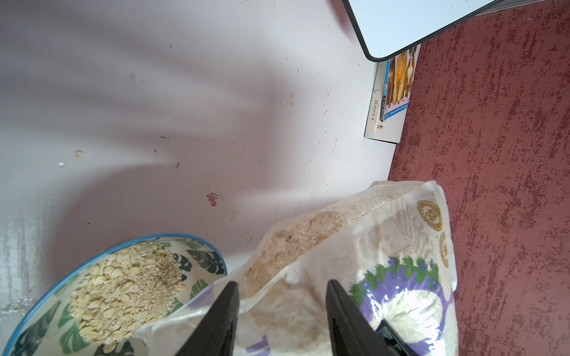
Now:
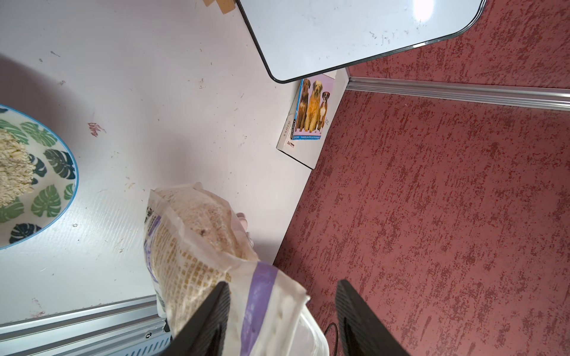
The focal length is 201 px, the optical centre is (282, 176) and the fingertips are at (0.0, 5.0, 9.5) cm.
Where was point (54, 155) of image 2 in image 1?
[199, 253]
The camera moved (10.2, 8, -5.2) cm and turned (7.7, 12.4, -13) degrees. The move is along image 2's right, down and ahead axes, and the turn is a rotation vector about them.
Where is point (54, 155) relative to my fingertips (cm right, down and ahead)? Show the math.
Match in image 1: (199, 253)
Lens distortion: small
With the camera's turn undone = (199, 253) rotated by (-7.7, -12.4, 13) degrees = (112, 268)
Shift in y = 268 - 155 = 113 px
Pixels from centre = 268 - 176 = 92 px
Depth = (focal length * move down - pixels from centre * move ahead) / shift = (201 * 8 - 92 * (-5.2)) / 113 = (1608 - (-478.4)) / 113 = 2086.4 / 113 = 18.5 cm
Right of the camera ~ -21.2 cm
Down from the camera ~ -1.9 cm
Offset = (right, down, depth) - fingertips = (-21.2, -1.9, 18.5) - (0.0, 5.0, 9.5) = (-21.2, -6.9, 9.0) cm
Would the fingertips close on that exact spot? no
